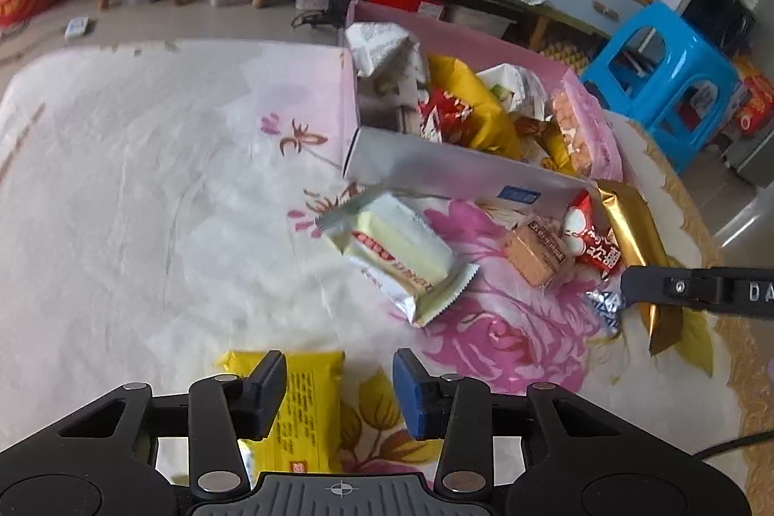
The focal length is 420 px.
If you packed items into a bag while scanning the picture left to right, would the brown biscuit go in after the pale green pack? yes
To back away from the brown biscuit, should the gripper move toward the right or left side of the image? left
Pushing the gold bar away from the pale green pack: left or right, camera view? right
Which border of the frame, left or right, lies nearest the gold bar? right
